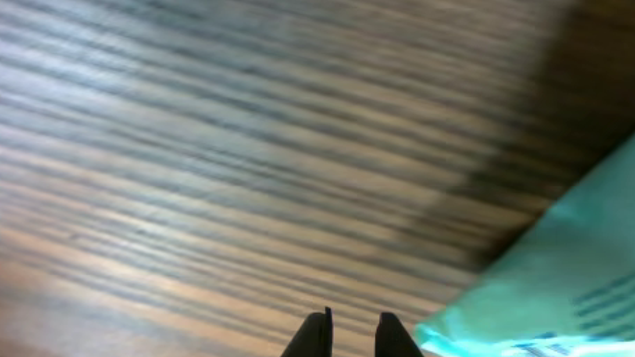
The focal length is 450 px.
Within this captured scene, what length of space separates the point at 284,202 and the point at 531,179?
64mm

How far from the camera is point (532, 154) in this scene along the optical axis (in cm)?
9.7

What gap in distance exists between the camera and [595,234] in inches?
3.40

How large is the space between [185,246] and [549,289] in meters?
0.11

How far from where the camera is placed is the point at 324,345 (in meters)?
0.08

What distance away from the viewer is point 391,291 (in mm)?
140

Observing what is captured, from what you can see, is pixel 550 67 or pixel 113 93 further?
pixel 113 93

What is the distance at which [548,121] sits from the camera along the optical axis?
3.60 inches

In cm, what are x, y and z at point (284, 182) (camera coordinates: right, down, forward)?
(-0.9, 0.1, 12.1)

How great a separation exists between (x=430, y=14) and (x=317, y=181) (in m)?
0.05

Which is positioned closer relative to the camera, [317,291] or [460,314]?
[460,314]

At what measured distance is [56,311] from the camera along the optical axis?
7.91 inches

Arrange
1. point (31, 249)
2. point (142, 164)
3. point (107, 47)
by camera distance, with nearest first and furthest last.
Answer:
1. point (107, 47)
2. point (142, 164)
3. point (31, 249)

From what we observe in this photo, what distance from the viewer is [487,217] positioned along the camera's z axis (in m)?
0.11

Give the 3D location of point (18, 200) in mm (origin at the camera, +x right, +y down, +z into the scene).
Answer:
(-98, 7, 155)

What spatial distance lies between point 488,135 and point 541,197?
22 millimetres

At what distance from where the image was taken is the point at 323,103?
102 mm

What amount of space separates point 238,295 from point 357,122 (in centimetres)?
8.7

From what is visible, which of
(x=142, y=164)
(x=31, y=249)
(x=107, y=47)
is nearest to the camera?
(x=107, y=47)

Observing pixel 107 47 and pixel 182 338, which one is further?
pixel 182 338

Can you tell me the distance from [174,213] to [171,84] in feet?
0.15

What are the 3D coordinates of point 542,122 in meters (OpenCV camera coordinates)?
(0.048, -0.012, 0.092)

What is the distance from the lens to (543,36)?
0.266 ft
